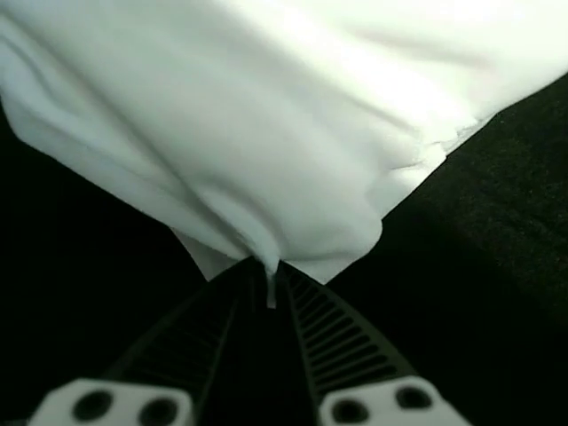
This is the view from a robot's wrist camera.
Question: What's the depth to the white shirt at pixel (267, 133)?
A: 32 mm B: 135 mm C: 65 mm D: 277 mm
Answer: B: 135 mm

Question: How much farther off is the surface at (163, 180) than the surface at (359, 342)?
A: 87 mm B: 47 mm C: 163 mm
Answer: B: 47 mm

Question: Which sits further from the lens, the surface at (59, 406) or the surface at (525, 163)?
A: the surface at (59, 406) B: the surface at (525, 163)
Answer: B: the surface at (525, 163)

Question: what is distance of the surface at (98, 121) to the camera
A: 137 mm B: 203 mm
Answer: A: 137 mm

